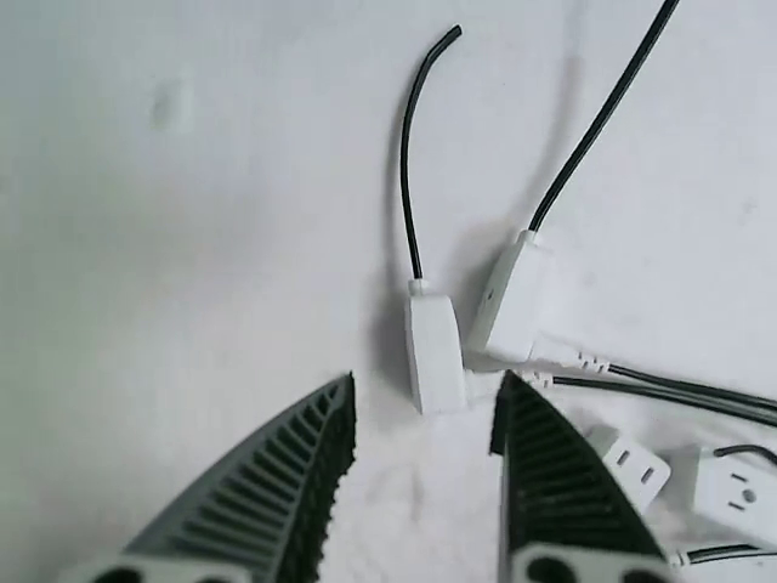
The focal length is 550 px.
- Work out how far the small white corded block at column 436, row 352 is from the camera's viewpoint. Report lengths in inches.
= 8.6
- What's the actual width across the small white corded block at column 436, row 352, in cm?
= 2.1
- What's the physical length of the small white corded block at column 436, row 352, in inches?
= 1.9
